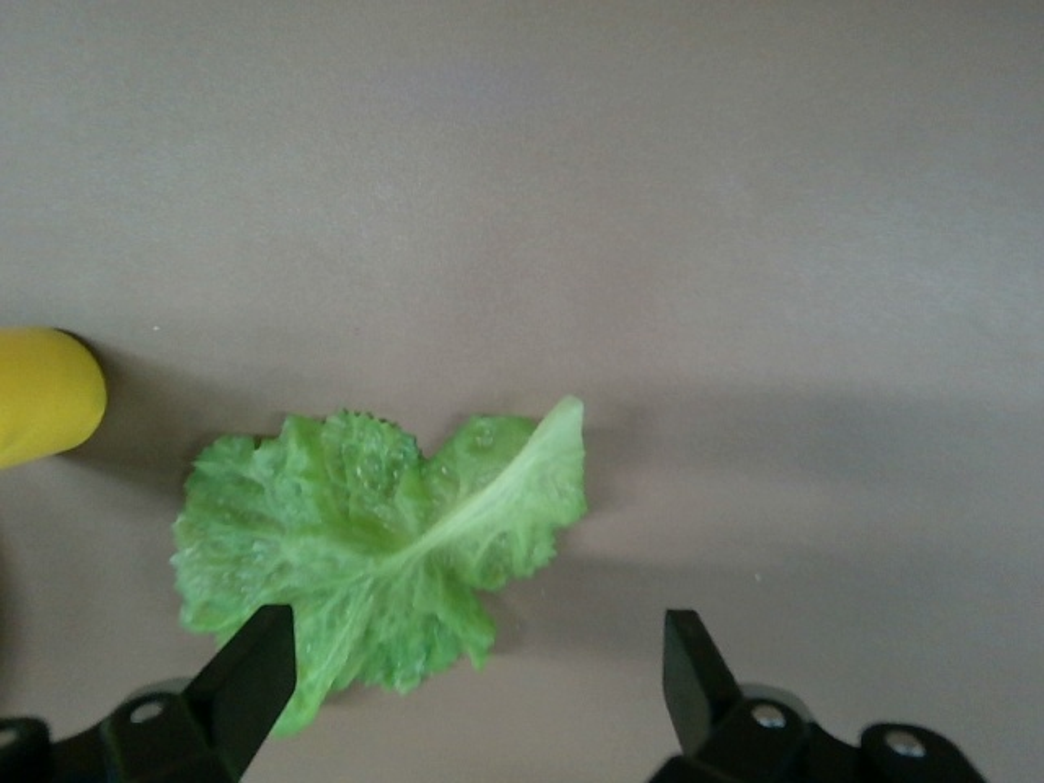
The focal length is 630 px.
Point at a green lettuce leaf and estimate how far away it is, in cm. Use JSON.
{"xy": [328, 517], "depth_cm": 22.3}
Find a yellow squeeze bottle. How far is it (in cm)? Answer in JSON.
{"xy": [53, 384], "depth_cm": 20.7}
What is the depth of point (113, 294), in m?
0.231
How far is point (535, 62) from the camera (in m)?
0.218
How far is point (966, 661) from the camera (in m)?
0.248
